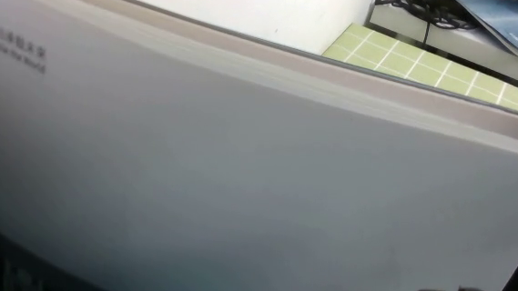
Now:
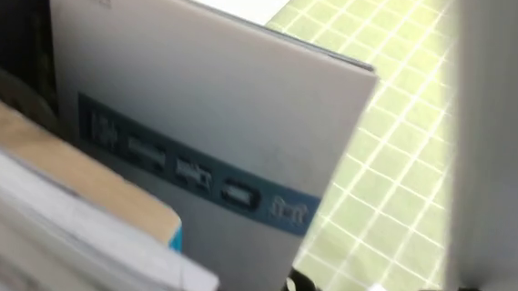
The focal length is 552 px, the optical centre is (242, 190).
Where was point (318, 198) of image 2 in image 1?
out of view
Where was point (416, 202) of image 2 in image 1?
out of view
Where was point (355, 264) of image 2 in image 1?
out of view
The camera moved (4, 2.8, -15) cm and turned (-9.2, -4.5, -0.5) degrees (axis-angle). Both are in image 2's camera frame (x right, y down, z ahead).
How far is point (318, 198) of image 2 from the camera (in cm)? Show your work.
Same point in image 1: out of view, so can't triangulate
Depth: about 37.8 cm
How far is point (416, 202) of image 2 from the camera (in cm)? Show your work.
Same point in image 1: out of view, so can't triangulate
Depth: about 64.8 cm
